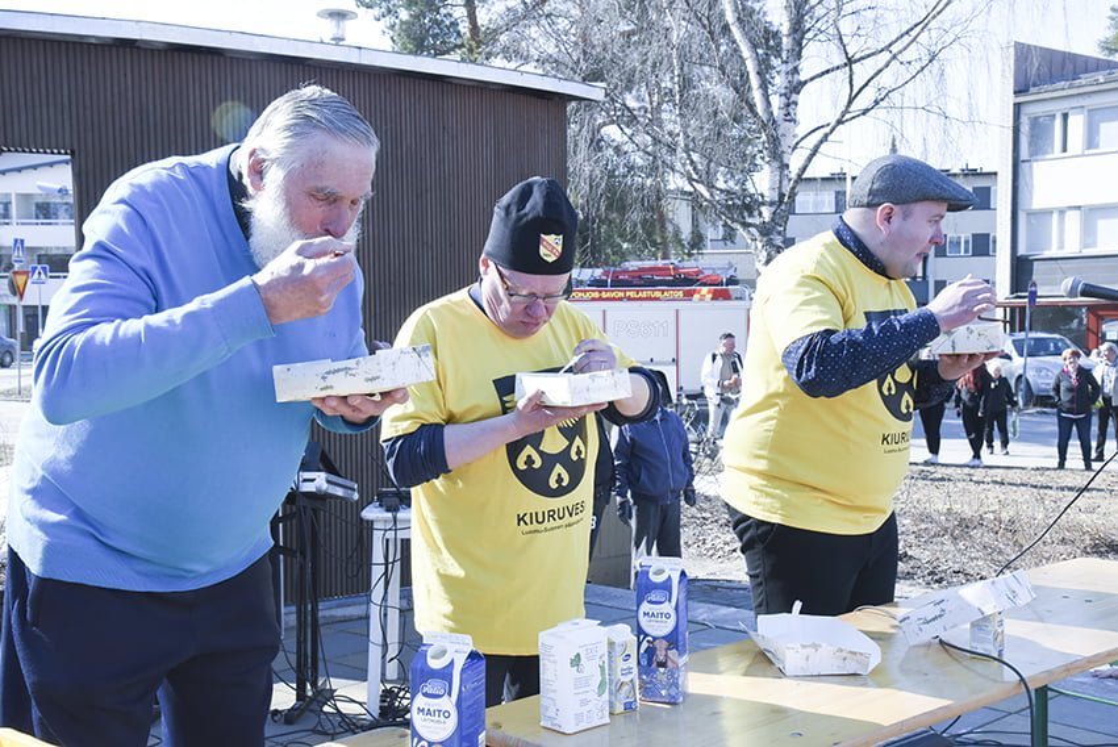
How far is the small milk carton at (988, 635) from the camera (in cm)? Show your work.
Opposite edges: (997, 612), (997, 658)
Actual size ≈ 10.9 cm
Size in pixels = 658 - 612 = 46 px
Focal length ≈ 1130 px
Depth = focal length · actual size / size in pixels = 1130 · 10.9 / 46 = 267.8 cm
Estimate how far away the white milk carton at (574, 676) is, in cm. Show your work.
Opposite edges: (571, 620), (574, 734)
Actual size ≈ 21.2 cm
Size in pixels = √((574 - 571)² + (734 - 620)²) = 114 px
Depth = focal length · actual size / size in pixels = 1130 · 21.2 / 114 = 210.1 cm
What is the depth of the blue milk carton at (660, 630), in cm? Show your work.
Opposite edges: (661, 557), (660, 703)
Actual size ≈ 29.7 cm
Size in pixels = √((661 - 660)² + (703 - 557)²) = 146 px
Depth = focal length · actual size / size in pixels = 1130 · 29.7 / 146 = 229.9 cm
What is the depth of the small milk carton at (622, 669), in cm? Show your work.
Opposite edges: (621, 623), (624, 713)
Actual size ≈ 17.5 cm
Size in pixels = √((624 - 621)² + (713 - 623)²) = 90 px
Depth = focal length · actual size / size in pixels = 1130 · 17.5 / 90 = 219.7 cm
